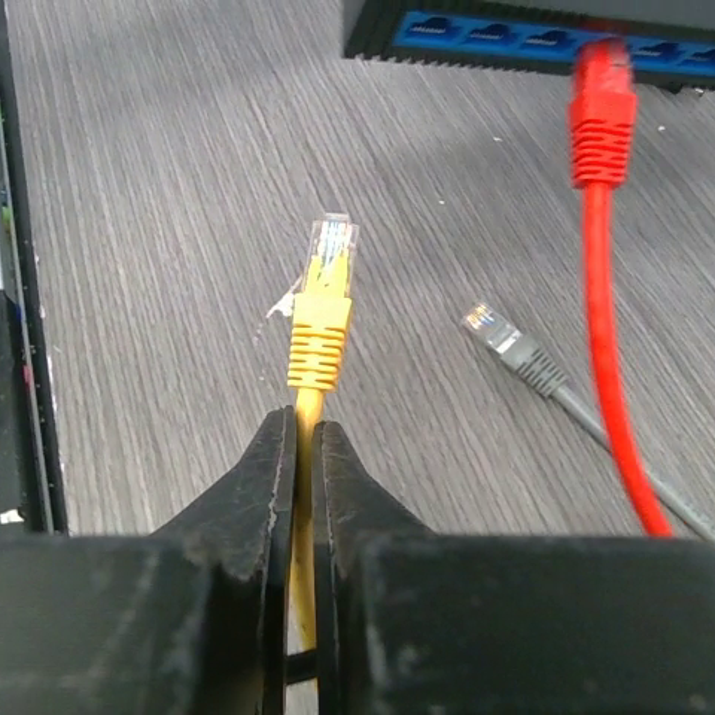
Taking depth into account, what's the distance between the yellow plug @ (x=321, y=301) and the red plug @ (x=605, y=103)?
8 centimetres
If I'm looking through this camera, how far away is the red plug @ (x=605, y=103)?
15 centimetres
From the camera, how far is the yellow plug @ (x=321, y=301)?
15 centimetres
